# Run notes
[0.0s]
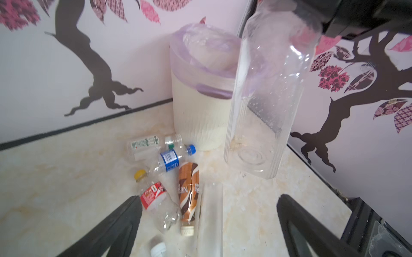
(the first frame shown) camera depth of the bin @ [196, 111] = 37.6 cm.
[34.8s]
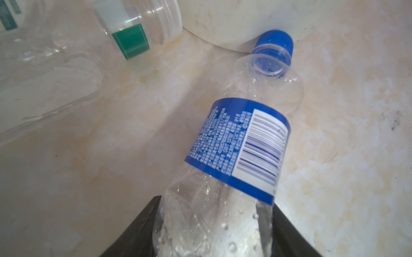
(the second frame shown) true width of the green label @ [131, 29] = 1.8 cm.
